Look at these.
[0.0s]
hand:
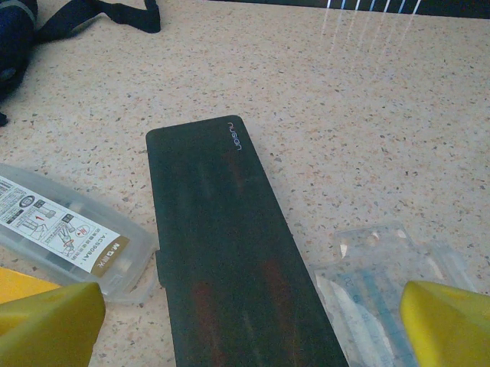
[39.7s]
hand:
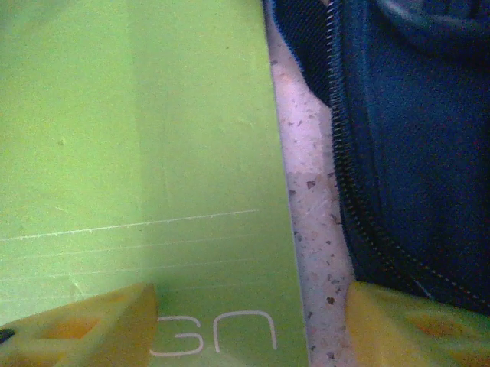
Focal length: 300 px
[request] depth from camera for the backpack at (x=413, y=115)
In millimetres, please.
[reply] 91 millimeters.
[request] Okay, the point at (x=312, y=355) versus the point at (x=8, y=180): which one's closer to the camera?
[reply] The point at (x=312, y=355).
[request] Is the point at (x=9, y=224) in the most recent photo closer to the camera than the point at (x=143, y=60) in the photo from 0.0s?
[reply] Yes.
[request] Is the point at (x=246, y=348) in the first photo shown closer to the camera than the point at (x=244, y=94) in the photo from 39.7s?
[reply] No.
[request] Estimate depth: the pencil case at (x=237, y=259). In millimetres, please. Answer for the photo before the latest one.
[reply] 154 millimeters.
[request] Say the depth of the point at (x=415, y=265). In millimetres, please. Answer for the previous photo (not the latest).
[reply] 175 millimeters.
